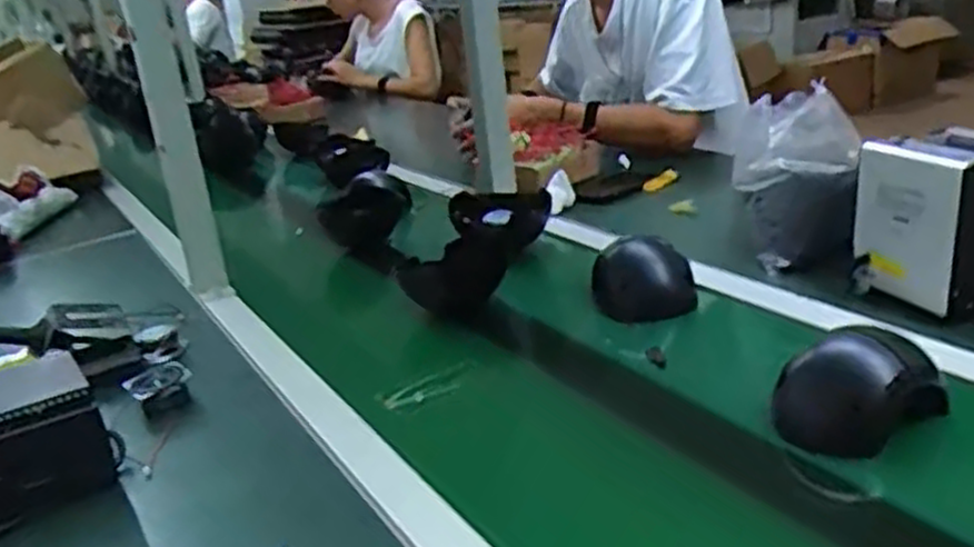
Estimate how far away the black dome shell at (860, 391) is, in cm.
67.2
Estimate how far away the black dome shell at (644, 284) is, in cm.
94.5
